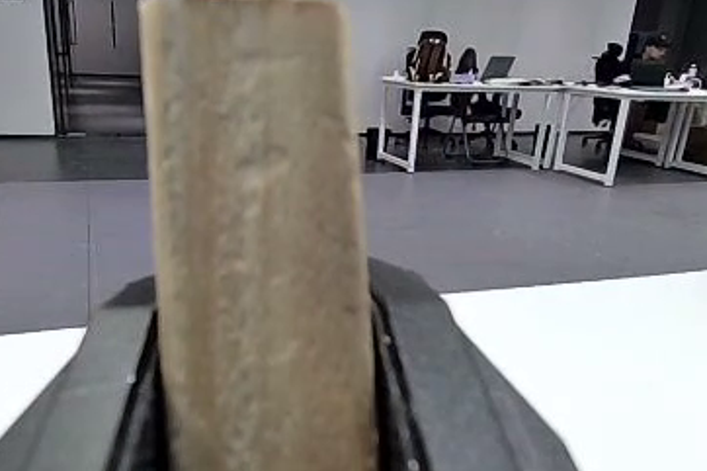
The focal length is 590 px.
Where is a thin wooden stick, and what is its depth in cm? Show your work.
Position in the image: (262, 264)
Opposite edges: (163, 356), (369, 343)
Apparent size = √((369 − 163)² + (356 − 343)²) = 206 px
Physical size ≈ 2.3 cm
Depth = focal length × physical size / apparent size = 590 × 2.3 / 206 = 6.6 cm
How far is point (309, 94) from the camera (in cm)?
6.5
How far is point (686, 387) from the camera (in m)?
0.46
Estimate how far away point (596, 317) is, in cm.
57.0
